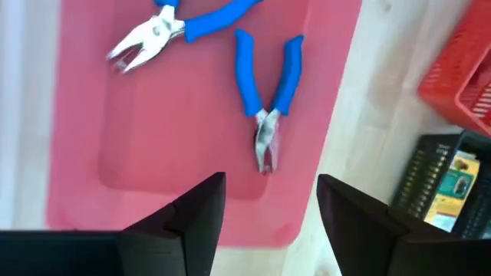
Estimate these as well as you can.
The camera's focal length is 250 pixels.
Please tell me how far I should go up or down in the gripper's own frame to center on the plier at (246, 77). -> It's 3.2 cm up.
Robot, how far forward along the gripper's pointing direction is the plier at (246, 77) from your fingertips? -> Still 13.8 cm.
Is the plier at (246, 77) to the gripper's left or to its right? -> Confirmed: left.
